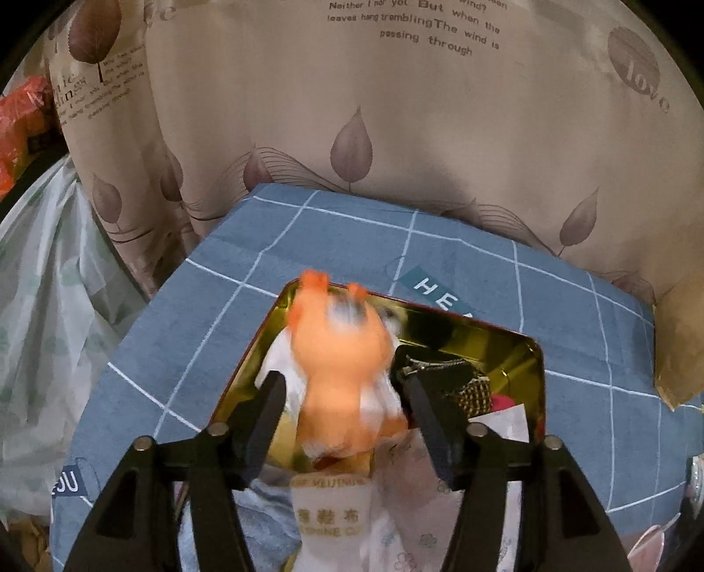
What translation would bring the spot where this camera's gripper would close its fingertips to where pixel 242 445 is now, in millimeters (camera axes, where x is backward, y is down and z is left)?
(65, 6, 30)

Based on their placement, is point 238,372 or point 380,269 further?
point 380,269

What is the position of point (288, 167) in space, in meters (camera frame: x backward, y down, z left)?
(-0.309, -0.173, 0.075)

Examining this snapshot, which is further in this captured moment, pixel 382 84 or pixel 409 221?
pixel 409 221

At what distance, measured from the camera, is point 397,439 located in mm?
129

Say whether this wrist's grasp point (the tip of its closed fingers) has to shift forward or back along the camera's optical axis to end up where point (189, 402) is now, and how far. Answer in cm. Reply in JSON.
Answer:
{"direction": "forward", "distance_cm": 3.0}

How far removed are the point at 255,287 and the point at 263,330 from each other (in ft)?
0.274

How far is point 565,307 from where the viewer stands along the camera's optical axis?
0.703 ft

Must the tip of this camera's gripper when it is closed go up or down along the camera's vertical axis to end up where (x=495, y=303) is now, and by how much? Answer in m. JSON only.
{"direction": "up", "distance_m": 0.034}

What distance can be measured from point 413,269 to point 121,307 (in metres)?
0.613

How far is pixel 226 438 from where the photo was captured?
67 millimetres

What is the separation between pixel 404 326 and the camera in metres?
0.174

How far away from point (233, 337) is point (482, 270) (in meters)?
0.233

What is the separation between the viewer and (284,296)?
0.164m

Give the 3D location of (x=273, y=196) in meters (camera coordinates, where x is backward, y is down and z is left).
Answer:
(-0.304, -0.129, 0.091)

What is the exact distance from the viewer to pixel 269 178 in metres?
0.334

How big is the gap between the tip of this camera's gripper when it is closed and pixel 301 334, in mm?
34

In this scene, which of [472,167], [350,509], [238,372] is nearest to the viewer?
[350,509]

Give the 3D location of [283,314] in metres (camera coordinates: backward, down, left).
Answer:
(-0.165, 0.008, 0.040)

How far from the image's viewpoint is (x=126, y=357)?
167 millimetres

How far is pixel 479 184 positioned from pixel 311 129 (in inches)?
7.55

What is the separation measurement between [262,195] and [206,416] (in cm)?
25.9

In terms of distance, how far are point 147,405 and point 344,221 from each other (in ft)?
0.835

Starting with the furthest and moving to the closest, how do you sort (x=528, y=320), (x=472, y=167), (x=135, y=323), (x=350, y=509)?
(x=472, y=167)
(x=528, y=320)
(x=135, y=323)
(x=350, y=509)

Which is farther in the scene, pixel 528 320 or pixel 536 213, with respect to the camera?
pixel 536 213

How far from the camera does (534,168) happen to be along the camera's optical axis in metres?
0.199

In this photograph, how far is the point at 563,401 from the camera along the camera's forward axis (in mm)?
159
